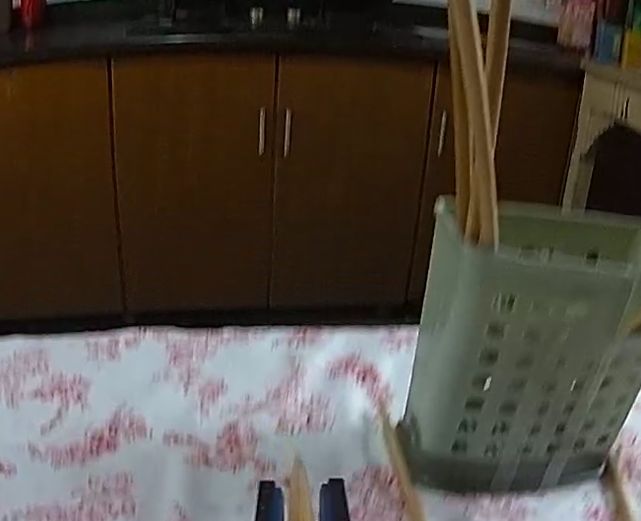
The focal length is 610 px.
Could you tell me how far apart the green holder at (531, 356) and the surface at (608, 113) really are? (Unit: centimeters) around 128.5 cm
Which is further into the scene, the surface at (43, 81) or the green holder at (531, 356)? the surface at (43, 81)
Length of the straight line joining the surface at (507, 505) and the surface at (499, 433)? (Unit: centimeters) around 4.6 cm
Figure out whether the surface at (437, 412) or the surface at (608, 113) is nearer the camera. the surface at (437, 412)
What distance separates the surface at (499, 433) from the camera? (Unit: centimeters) around 29.8 cm
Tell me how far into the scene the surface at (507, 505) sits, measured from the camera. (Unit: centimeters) around 30.4 cm
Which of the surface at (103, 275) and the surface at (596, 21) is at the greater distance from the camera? the surface at (596, 21)
